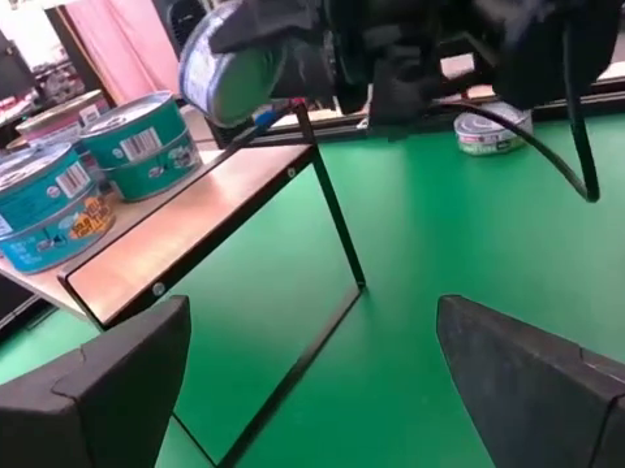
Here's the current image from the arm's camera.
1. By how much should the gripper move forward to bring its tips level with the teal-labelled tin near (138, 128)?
around 0.239 meters
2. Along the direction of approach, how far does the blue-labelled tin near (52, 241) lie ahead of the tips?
around 0.178 meters
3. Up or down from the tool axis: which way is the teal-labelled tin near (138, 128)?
up
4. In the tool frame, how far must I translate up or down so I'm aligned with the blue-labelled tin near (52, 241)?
0.047 meters down
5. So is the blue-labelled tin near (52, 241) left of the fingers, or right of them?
left
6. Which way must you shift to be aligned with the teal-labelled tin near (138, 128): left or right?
left
